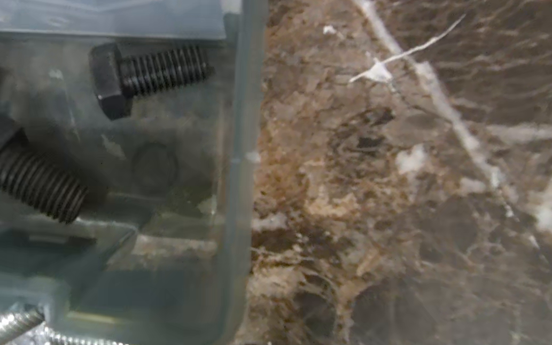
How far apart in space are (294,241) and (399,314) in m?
0.04

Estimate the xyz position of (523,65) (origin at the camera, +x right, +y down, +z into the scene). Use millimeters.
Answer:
(68, -29, 119)

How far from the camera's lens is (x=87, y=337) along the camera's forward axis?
0.06 metres

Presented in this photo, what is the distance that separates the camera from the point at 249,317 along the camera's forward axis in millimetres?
118

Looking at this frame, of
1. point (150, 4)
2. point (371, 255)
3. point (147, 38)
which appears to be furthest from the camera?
point (371, 255)

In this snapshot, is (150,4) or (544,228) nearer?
(150,4)

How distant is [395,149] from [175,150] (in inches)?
2.61

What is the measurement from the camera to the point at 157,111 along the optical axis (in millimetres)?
107

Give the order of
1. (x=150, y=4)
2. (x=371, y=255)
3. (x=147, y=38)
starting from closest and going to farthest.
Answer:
(x=150, y=4)
(x=147, y=38)
(x=371, y=255)

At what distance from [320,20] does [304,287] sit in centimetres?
7.7

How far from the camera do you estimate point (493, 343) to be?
4.94 inches

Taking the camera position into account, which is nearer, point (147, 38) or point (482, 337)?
point (147, 38)

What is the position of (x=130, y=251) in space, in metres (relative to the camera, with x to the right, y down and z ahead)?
(-0.046, 0.023, 0.107)

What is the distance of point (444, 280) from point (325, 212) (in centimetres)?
4.0

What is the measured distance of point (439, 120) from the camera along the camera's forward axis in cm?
11.8

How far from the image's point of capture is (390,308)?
0.399 ft

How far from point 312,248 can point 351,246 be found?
0.01m

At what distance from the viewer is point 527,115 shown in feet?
0.39

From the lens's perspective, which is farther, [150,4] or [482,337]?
[482,337]

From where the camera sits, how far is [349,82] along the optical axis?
4.49 inches

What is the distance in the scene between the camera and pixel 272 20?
110 mm

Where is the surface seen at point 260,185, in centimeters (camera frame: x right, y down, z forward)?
(-0.6, 0.4, 11.4)

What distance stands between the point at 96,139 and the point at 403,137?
3.71 inches
